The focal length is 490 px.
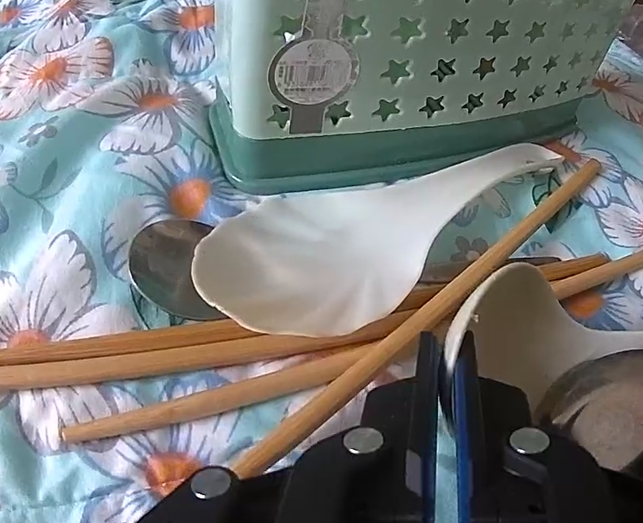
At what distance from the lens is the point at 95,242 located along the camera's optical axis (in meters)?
0.154

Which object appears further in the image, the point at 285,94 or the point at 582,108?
the point at 582,108

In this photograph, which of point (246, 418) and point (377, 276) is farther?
point (377, 276)

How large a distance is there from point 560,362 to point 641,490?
0.084 metres

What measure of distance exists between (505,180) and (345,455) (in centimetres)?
14.6

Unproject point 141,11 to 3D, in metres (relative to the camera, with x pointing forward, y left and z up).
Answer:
(0.227, 0.104, 0.128)

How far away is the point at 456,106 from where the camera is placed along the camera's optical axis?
0.176m

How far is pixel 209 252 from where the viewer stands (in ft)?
0.519

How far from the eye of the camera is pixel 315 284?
16.0 centimetres

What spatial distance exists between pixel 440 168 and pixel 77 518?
18.3 centimetres

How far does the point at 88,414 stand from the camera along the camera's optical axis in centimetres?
12.8

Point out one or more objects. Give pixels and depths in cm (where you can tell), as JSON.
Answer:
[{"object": "shiny steel ladle-shaped spoon", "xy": [619, 404], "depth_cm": 12.0}, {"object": "flat white rice paddle", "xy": [333, 250], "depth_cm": 17.1}, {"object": "cream plastic spoon", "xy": [528, 313], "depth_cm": 13.9}, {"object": "floral turquoise quilt", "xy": [6, 135]}]

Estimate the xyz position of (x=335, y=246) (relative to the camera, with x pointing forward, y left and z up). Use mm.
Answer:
(172, -5, 5)

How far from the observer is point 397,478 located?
0.076 metres

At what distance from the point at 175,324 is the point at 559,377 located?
0.123 m

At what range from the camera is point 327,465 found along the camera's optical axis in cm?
7.6

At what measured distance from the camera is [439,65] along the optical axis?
0.518 feet

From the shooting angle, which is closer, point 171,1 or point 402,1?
point 402,1
